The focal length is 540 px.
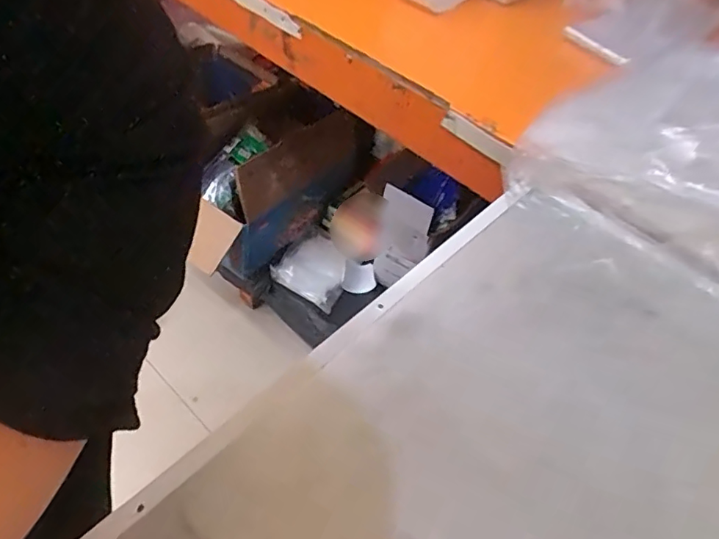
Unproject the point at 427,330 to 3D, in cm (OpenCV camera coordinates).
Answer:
(4.8, 4.4, 39.5)

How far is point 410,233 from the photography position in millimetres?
1112

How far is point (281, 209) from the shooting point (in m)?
1.220

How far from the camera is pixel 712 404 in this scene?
38.5 centimetres

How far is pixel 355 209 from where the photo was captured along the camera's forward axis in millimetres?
1196

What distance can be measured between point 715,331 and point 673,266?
5.7 cm

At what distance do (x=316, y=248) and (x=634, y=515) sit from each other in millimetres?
962

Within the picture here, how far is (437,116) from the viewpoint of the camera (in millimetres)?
596

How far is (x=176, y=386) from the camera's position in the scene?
1.183 meters

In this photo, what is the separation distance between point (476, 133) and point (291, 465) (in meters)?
0.381

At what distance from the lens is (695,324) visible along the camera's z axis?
42.4cm

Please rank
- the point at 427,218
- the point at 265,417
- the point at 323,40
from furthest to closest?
the point at 427,218 → the point at 323,40 → the point at 265,417

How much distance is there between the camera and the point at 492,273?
43.2 cm

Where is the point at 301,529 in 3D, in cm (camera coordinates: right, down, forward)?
(-3.3, 14.8, 30.9)

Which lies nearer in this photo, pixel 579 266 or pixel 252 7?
pixel 579 266

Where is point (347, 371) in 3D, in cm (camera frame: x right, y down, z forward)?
(-0.9, 6.9, 37.2)

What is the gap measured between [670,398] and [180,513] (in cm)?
32.2

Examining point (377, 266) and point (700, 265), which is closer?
point (700, 265)

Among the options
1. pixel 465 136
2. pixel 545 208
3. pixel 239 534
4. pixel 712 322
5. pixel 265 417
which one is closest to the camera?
pixel 239 534

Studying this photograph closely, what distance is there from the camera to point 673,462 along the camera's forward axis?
35.2cm

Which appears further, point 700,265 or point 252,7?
point 252,7

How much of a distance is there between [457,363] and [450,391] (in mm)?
21

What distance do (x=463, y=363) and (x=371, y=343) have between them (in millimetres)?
64
